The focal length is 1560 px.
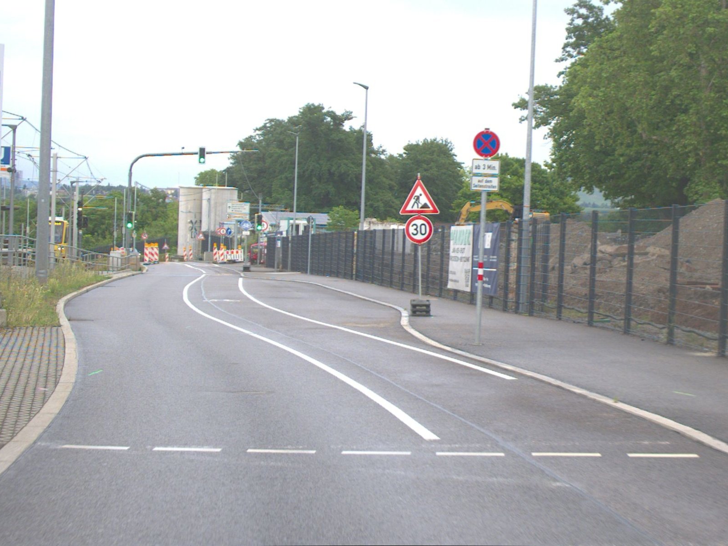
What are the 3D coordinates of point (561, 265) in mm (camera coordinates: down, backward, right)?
(-159, -31927, 4047)

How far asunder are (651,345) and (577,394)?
7.40 m

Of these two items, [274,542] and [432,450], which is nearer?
[274,542]

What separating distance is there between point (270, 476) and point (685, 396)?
250 inches

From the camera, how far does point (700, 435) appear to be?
1222cm

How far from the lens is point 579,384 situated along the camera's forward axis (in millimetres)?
16482

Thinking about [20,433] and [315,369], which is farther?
[315,369]

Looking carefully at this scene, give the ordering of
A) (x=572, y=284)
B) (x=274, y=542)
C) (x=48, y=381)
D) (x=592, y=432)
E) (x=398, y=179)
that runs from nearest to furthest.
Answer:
(x=274, y=542) → (x=592, y=432) → (x=48, y=381) → (x=572, y=284) → (x=398, y=179)

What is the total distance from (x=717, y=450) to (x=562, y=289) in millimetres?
20684

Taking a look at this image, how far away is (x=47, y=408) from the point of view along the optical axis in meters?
14.0

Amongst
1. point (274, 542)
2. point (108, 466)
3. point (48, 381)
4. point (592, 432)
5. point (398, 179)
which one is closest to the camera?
point (274, 542)

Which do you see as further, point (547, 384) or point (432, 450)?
point (547, 384)

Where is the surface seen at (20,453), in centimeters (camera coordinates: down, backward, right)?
(127, -1107, -243)

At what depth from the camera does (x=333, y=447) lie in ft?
38.6

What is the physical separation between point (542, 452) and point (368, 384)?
5.74 metres

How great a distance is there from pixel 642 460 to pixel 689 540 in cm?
307

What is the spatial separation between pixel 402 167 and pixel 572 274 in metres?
4.48

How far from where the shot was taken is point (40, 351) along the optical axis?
68.1ft

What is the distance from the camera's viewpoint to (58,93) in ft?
138

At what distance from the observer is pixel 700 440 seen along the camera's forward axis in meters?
12.1

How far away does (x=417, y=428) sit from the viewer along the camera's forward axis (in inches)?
506

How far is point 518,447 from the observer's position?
468 inches

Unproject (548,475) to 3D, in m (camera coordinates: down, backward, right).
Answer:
(1.35, -10.44, 1.24)
